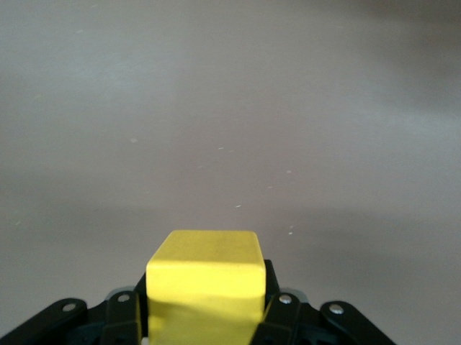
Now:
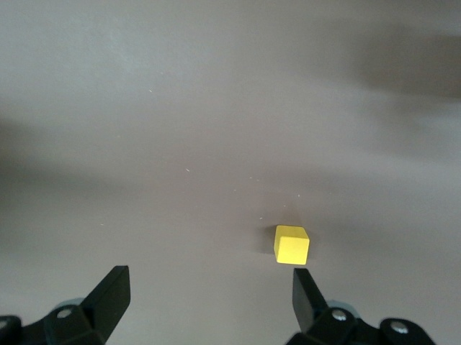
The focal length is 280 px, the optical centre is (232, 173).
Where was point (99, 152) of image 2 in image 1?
[10, 119]
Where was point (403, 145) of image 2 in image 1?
[427, 94]
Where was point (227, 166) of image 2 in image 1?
[185, 133]
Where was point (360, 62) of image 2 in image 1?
out of view
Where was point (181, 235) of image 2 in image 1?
[126, 235]
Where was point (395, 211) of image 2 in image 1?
[423, 190]
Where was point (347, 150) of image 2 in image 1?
[350, 104]
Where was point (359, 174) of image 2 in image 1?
[368, 138]
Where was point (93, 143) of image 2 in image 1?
[0, 107]
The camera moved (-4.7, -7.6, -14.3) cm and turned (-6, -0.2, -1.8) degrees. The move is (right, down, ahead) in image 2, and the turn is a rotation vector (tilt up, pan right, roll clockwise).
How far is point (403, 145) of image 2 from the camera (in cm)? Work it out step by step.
Match in image 1: (427, 94)
Lens distortion: small
Without the rotation = (427, 94) rotated by (6, 0.2, 1.8) degrees = (438, 68)
Disparity in y = 68 - 145 = -77 px
Pixels from centre = 68 - 173 = -105 px
Depth = (focal length · move down - pixels from centre · move ahead) / disparity = (280 · (-7.6) - (-105) · (-14.3)) / (-77) = (-2128 - 1501.5) / (-77) = -3629.5 / (-77) = 47.1 cm
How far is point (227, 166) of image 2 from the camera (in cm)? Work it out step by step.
Match in image 1: (185, 133)
Lens distortion: small
Without the rotation = (185, 133) rotated by (6, 0.2, 1.8) degrees = (187, 101)
Disparity in y = 101 - 166 = -65 px
Pixels from centre = 101 - 173 = -72 px
Depth = (focal length · move down - pixels from centre · move ahead) / disparity = (280 · (-7.6) - (-72) · (-14.3)) / (-65) = (-2128 - 1029.6) / (-65) = -3157.6 / (-65) = 48.6 cm
